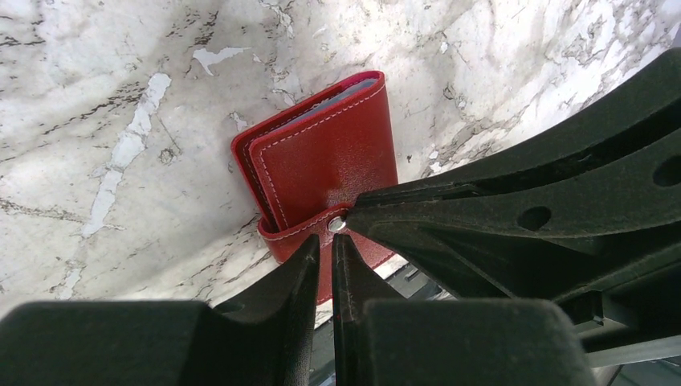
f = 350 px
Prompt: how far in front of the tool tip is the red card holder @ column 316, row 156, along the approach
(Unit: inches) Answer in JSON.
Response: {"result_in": 1.0}

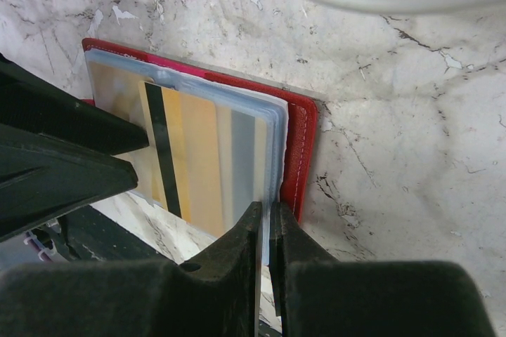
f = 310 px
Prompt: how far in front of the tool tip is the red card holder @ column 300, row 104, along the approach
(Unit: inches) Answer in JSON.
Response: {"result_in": 0.8}

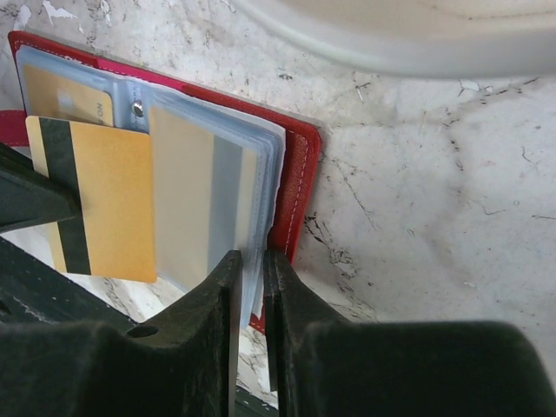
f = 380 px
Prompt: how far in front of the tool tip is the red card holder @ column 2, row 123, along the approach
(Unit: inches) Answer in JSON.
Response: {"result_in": 3.2}

